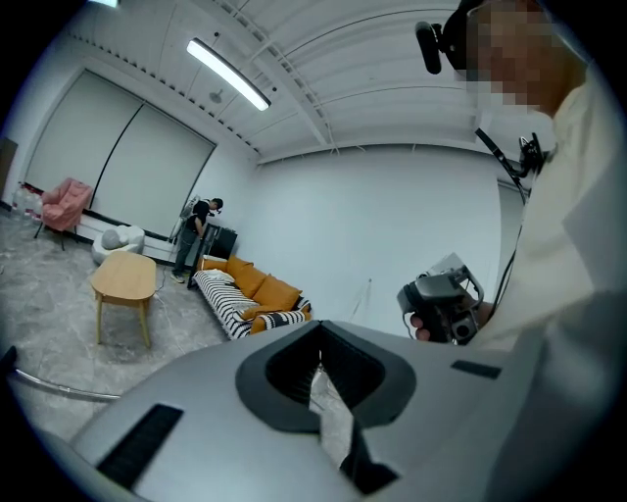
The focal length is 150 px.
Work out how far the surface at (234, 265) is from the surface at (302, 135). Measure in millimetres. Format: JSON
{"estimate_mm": 2351}

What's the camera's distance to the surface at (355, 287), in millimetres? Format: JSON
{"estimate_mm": 1427}

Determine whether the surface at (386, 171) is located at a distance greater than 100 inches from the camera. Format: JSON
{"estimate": false}

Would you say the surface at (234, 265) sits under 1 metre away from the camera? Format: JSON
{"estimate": false}

